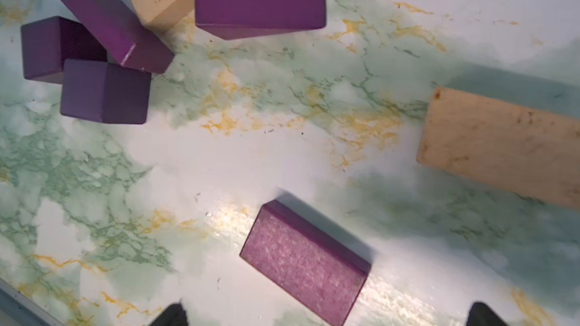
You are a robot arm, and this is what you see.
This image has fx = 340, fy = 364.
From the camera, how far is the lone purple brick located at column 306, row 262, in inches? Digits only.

6.3

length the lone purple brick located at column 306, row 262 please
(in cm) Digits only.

5.8

